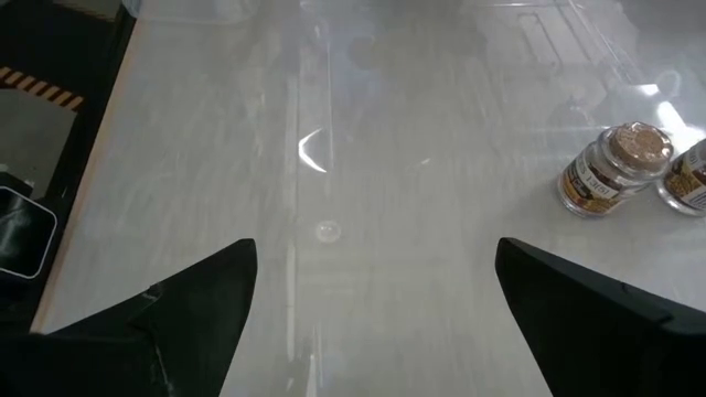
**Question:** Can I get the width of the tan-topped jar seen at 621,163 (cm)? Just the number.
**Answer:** 3.8

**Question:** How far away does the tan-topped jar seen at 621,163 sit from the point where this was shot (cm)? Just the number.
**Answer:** 20.4

